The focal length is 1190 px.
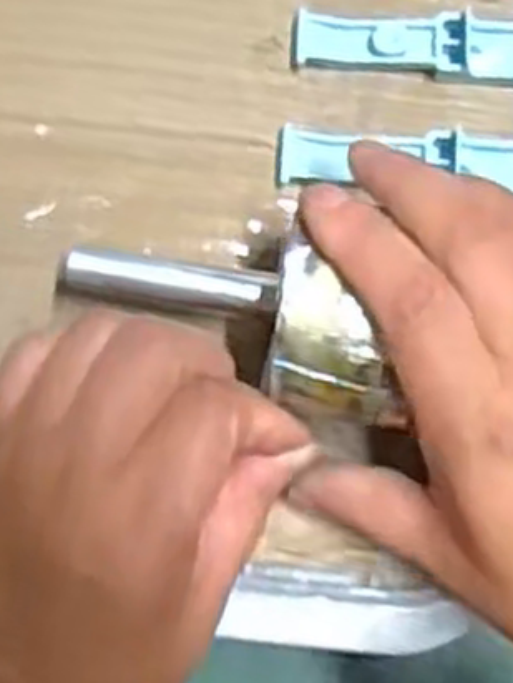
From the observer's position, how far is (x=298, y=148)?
0.39m

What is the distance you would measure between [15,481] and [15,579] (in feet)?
0.08

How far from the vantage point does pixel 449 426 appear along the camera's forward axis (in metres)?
0.30

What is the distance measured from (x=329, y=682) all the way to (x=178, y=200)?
34.8cm

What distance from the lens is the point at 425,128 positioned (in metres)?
0.40

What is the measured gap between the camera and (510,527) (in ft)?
1.01

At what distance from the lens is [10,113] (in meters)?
0.39

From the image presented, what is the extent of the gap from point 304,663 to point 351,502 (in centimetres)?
32.0

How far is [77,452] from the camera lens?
30.9 cm

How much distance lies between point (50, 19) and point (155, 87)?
0.146ft

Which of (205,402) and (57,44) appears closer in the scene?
(205,402)

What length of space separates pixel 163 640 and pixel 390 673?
35.9 centimetres

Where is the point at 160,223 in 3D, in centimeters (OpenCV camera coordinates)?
(-3.2, -3.9, 38.8)

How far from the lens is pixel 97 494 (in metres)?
0.30

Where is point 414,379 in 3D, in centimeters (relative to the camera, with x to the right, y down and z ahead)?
(4.0, 0.9, 30.5)

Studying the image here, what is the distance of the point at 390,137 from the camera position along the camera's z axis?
0.39 m

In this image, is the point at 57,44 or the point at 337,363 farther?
the point at 57,44

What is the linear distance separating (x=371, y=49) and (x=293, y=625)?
188 mm

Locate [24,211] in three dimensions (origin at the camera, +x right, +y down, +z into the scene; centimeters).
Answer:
(-7.6, -4.2, 38.5)

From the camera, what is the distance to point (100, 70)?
398 mm
